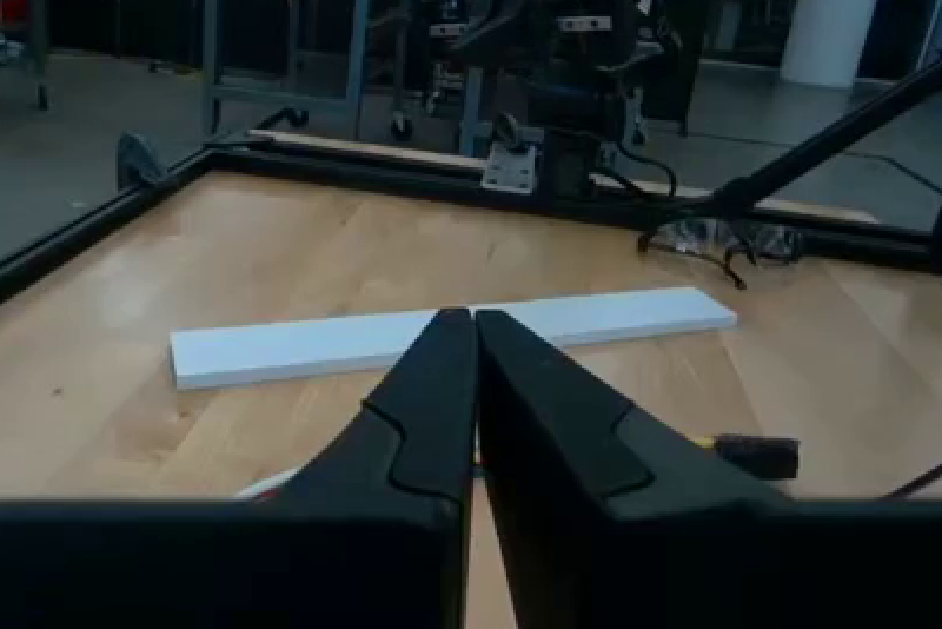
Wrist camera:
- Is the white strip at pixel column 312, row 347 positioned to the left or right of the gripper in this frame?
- Left
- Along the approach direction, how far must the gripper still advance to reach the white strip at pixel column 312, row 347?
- Around 30.5 cm
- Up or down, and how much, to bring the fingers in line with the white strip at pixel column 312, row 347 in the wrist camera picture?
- 17.7 cm down
